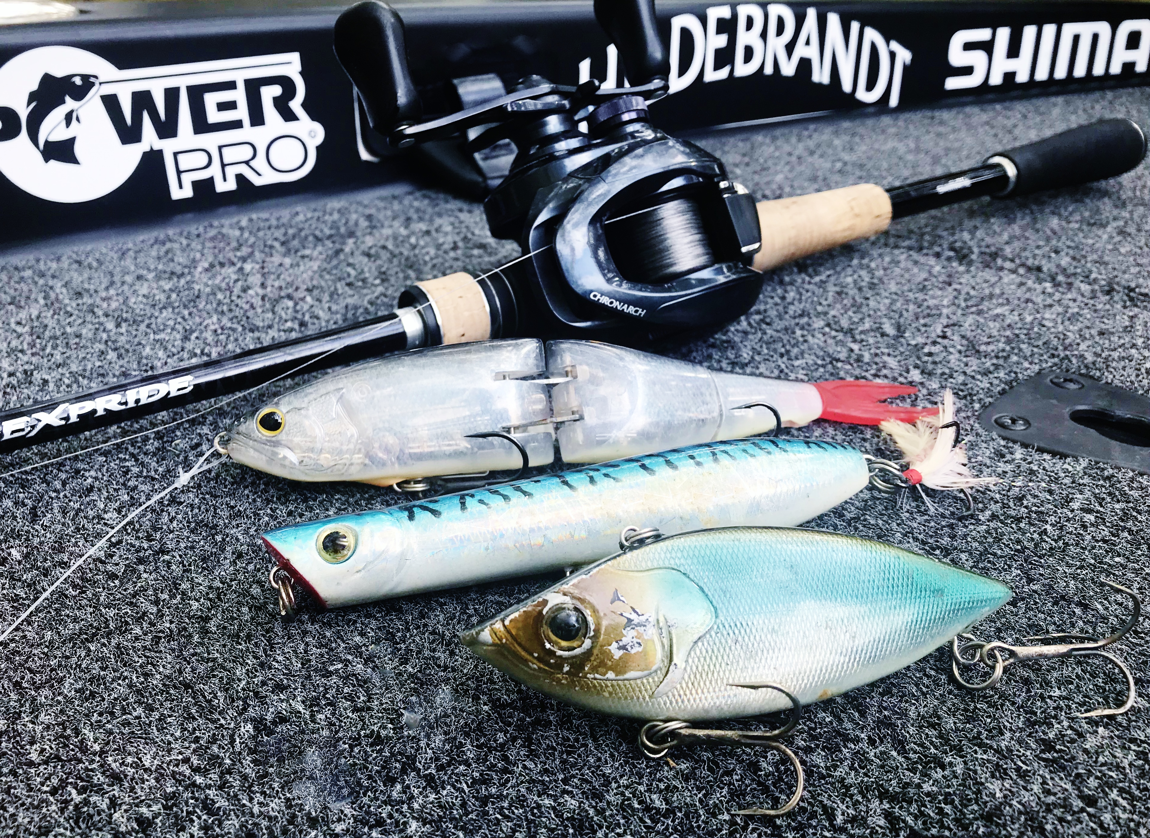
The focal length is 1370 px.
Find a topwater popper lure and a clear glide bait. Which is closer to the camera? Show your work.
Topwater popper lure: at (585, 515), depth: about 32.2 cm
Clear glide bait: at (524, 408), depth: about 35.6 cm
Compare the depths: 32.2 < 35.6
Answer: topwater popper lure
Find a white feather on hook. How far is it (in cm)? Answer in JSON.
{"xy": [935, 449], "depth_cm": 36.4}
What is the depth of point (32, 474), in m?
0.37
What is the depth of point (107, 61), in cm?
46.1
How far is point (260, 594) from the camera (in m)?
0.33
